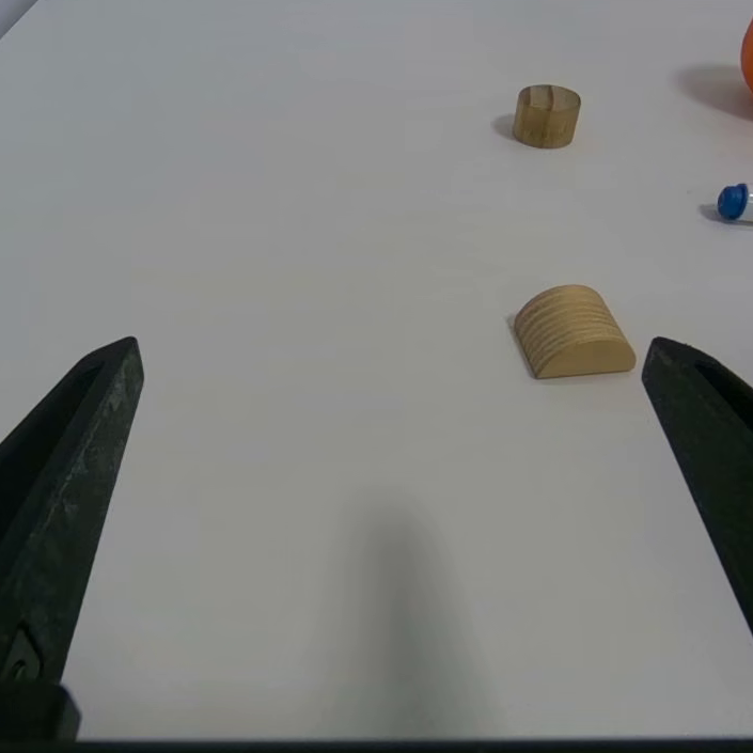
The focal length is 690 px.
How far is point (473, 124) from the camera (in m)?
0.378
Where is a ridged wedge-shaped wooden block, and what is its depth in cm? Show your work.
Location: (574, 332)
Edges: (512, 336), (619, 326)
Apparent size = √((619 − 512)² + (336 − 326)²) = 107 px
True size ≈ 3.7 cm
Depth = focal length × true size ÷ apparent size = 690 × 3.7 ÷ 107 = 23.9 cm
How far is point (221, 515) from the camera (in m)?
0.205
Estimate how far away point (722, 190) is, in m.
0.304
